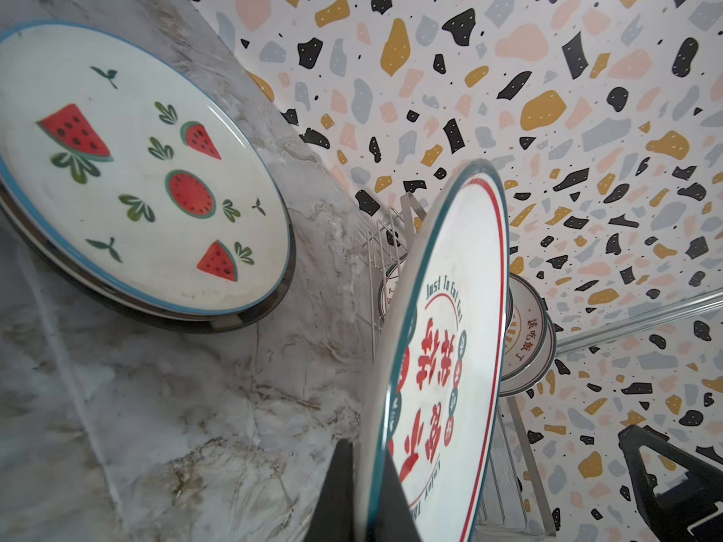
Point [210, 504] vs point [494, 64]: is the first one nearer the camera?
yes
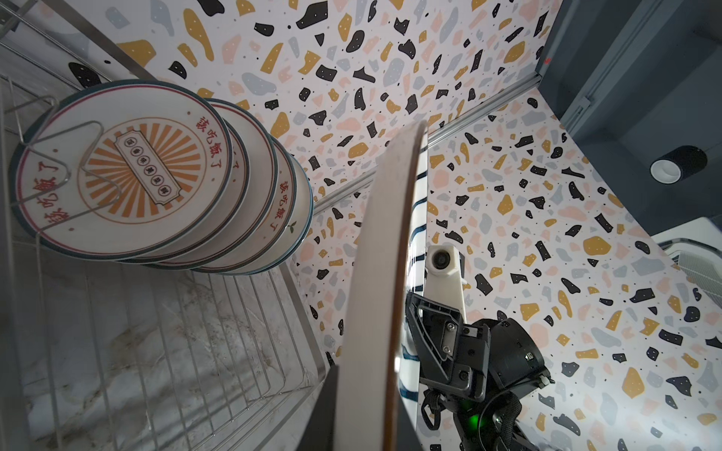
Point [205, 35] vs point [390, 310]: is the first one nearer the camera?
no
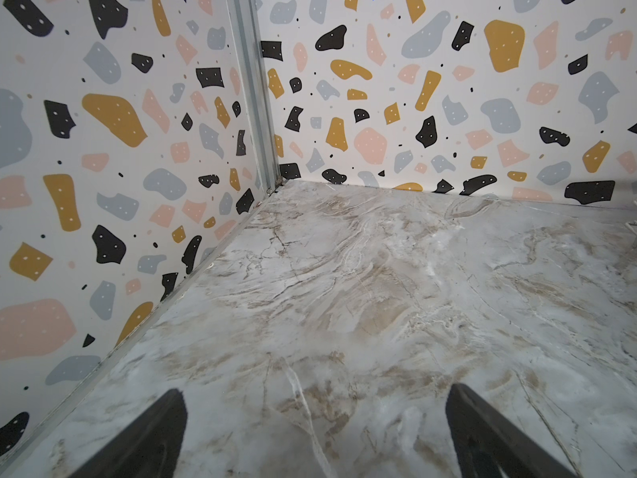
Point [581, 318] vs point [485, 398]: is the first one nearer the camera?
no
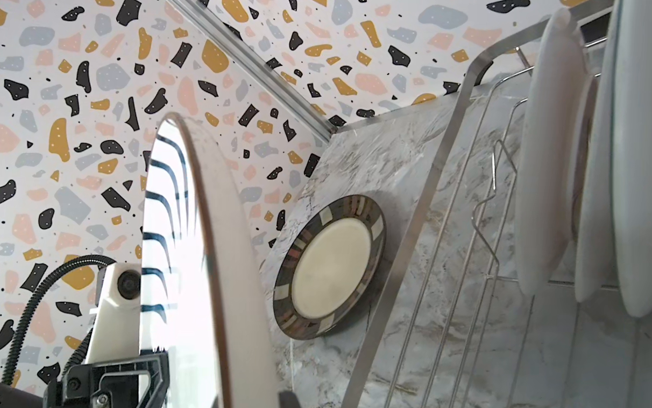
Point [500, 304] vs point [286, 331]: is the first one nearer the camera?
yes
